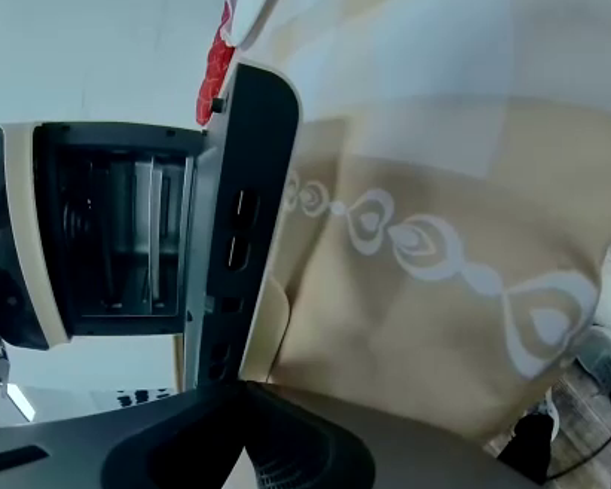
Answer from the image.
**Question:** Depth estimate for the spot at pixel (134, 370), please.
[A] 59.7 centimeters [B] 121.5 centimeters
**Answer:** [A] 59.7 centimeters

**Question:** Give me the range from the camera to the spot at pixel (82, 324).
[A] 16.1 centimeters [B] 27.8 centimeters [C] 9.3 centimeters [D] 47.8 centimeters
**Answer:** [A] 16.1 centimeters

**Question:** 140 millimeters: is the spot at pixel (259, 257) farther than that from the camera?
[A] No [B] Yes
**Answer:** [A] No

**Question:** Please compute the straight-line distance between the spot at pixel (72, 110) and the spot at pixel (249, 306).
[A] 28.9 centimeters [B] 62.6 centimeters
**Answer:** [B] 62.6 centimeters

